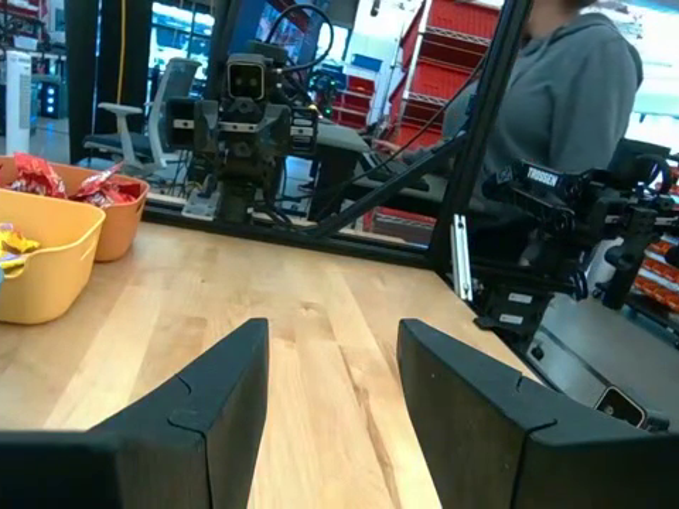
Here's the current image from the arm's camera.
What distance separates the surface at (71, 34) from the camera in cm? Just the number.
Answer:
303.3
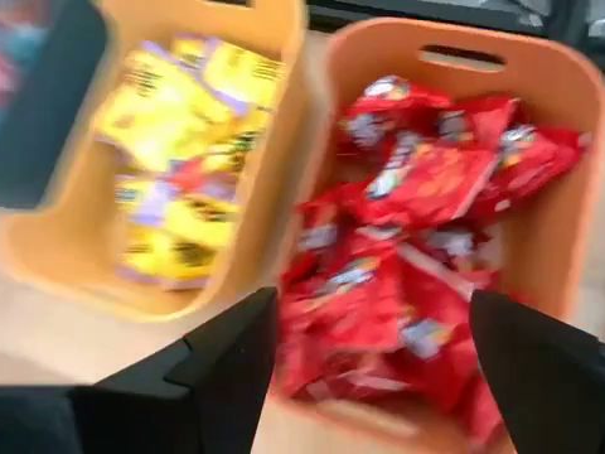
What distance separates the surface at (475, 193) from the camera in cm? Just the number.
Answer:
20.4
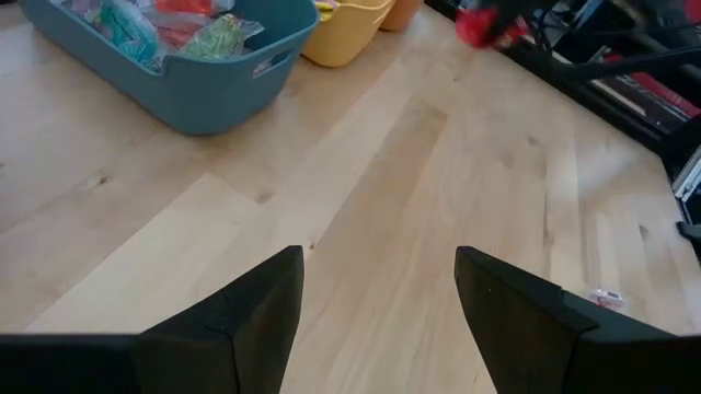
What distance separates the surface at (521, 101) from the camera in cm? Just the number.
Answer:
53.1
